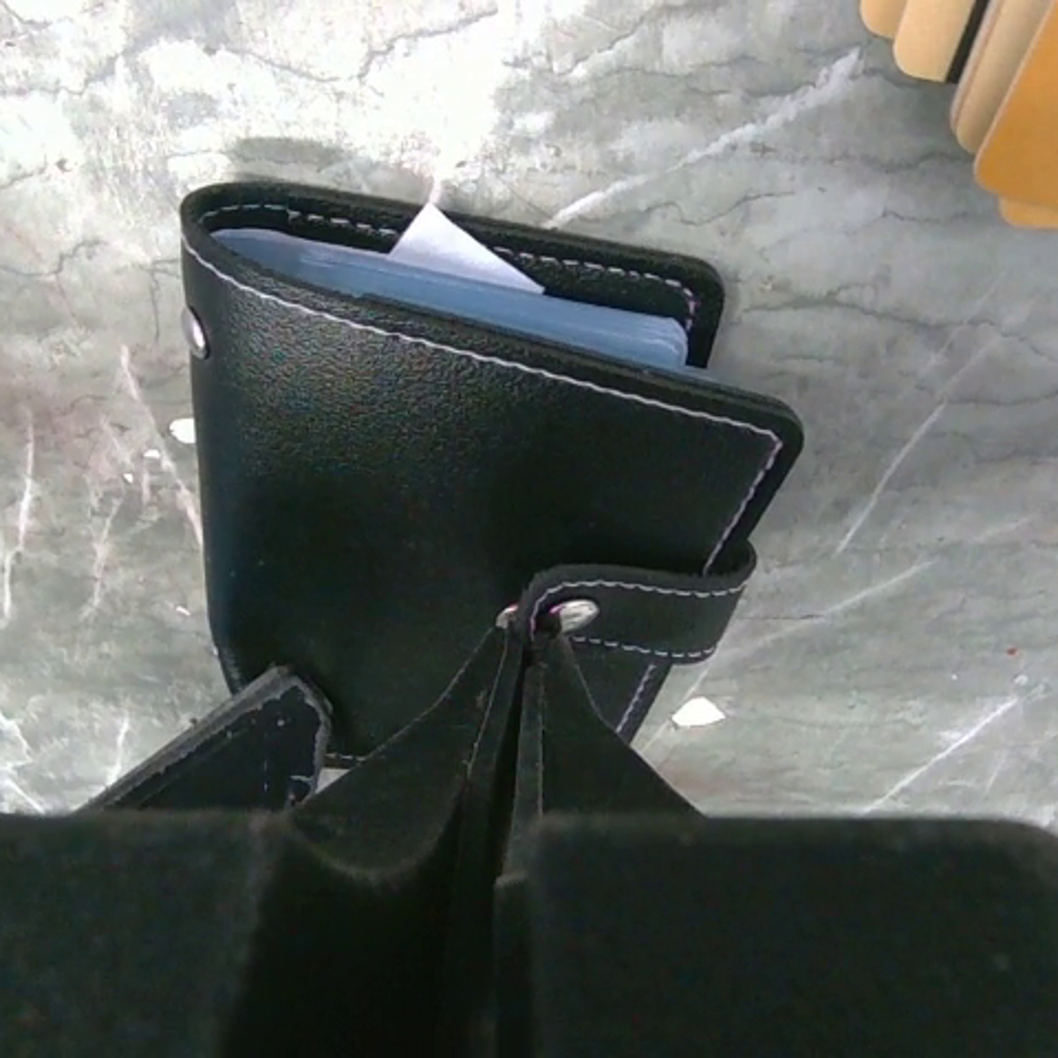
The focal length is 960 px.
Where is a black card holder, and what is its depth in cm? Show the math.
Pixel: (457, 468)
Edges: (201, 479), (801, 433)
Size in pixels = √((801 - 201)² + (479 - 433)²) = 602 px
Physical size ≈ 8.6 cm
Distance from the camera = focal length × physical size / size in pixels = 960 × 8.6 / 602 = 13.7 cm
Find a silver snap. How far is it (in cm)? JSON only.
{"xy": [574, 611], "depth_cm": 14.3}
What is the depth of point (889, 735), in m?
0.187
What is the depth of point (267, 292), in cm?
11.5
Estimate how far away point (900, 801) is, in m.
0.201
